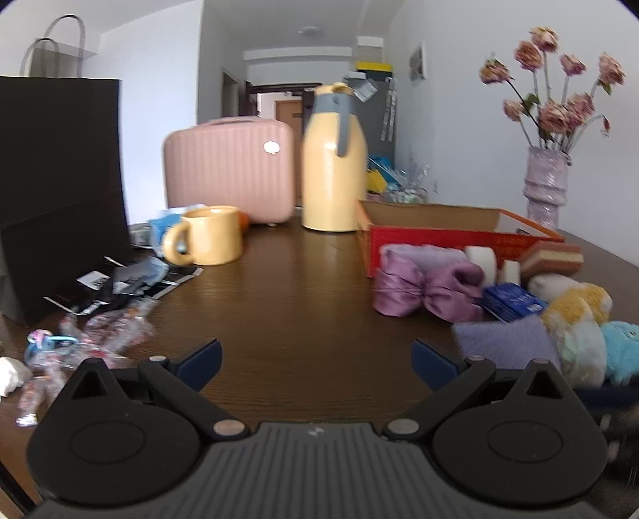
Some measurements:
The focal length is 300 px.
Figure out whether the yellow mug at pixel (x=209, y=235) or point (x=434, y=290) is nearer the camera.
Answer:
point (x=434, y=290)
Check whether the purple satin bow at pixel (x=422, y=287) lies at a greater depth than the red cardboard box at pixel (x=452, y=235).
Answer:
No.
Which one's further back, point (x=296, y=77) or point (x=291, y=357)?
Answer:
point (x=296, y=77)
